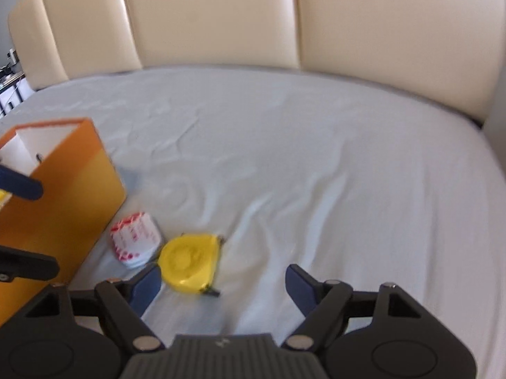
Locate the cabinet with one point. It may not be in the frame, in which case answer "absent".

absent

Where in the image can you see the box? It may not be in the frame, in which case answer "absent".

<64, 194>

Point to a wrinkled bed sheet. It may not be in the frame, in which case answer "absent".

<297, 162>

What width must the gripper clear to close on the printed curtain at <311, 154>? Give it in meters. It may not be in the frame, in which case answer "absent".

absent

